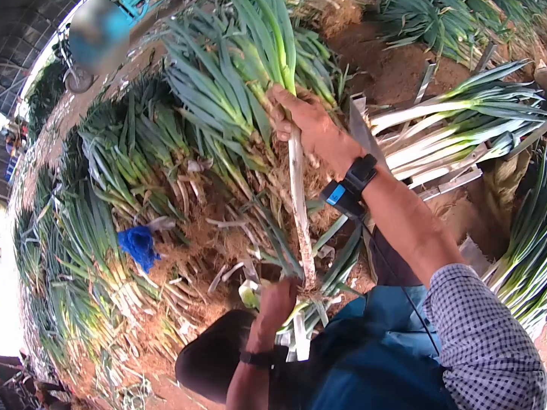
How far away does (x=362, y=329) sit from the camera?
40.8 centimetres

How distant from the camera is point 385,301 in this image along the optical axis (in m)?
0.389

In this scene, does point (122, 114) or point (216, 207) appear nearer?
point (216, 207)

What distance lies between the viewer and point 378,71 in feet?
3.116

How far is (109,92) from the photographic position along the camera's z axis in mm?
1676

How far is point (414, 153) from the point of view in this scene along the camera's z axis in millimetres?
616

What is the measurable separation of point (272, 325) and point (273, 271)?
40.7 centimetres

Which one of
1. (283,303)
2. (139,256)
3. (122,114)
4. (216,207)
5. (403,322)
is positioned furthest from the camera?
(122,114)

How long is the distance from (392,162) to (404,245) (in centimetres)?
43.3

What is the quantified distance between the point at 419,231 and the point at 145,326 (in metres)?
1.040

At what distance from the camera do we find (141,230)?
70.1cm

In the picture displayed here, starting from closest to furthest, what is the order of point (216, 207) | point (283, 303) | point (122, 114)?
point (283, 303), point (216, 207), point (122, 114)

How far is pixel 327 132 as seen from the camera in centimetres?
33.7

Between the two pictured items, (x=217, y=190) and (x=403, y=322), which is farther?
(x=217, y=190)

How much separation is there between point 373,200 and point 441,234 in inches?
4.62

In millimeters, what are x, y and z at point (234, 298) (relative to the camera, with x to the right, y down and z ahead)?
(-150, 350, 810)

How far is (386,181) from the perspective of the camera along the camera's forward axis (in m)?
0.308

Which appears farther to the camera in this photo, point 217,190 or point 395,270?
point 217,190

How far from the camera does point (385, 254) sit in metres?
0.368

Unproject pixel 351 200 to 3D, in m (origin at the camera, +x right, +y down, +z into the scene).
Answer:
(0.119, -0.008, 0.342)

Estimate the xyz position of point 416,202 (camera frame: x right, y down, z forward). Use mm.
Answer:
(204, -4, 288)

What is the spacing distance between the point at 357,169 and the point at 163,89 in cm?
99.5

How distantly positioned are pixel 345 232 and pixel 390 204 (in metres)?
0.530
